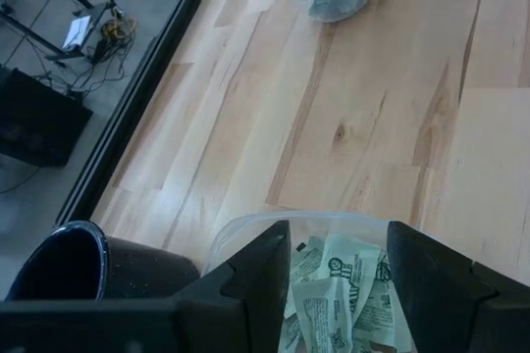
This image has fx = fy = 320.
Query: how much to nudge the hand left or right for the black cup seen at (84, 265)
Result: 6.9 in to the left
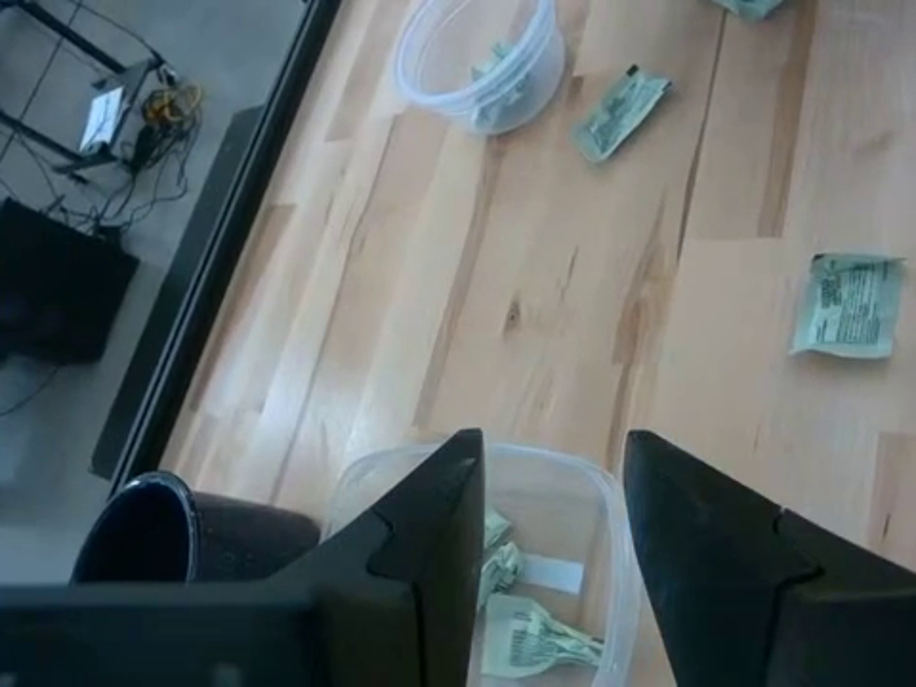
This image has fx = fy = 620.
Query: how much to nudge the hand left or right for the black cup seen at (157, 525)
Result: 7.4 in to the left
